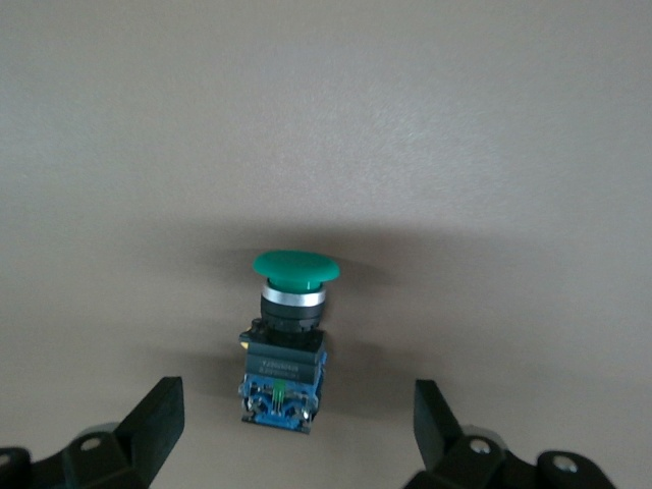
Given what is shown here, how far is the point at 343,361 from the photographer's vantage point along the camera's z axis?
0.669 feet

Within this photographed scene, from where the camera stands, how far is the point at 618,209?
0.602ft

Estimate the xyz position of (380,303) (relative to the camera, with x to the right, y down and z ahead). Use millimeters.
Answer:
(26, 29, 199)

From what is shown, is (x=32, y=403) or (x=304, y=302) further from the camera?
(x=32, y=403)

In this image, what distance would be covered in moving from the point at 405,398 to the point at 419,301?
2.05 inches

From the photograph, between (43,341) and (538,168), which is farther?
(43,341)

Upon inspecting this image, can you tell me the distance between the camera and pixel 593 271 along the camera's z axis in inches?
7.39

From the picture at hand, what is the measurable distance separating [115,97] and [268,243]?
108 millimetres

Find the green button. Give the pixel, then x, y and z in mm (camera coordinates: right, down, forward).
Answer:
[287,331], at (-19, 40, 183)

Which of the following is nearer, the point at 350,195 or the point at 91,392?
the point at 350,195

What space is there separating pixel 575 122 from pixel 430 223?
0.080m

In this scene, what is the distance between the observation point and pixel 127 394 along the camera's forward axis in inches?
8.52

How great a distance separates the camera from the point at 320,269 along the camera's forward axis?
0.594 feet

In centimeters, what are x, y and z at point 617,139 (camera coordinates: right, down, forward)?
(13.4, -5.0, 18.1)

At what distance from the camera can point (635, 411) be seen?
0.632 feet

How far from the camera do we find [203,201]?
0.201m

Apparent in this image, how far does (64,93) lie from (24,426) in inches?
7.39

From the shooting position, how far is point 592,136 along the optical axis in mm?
181
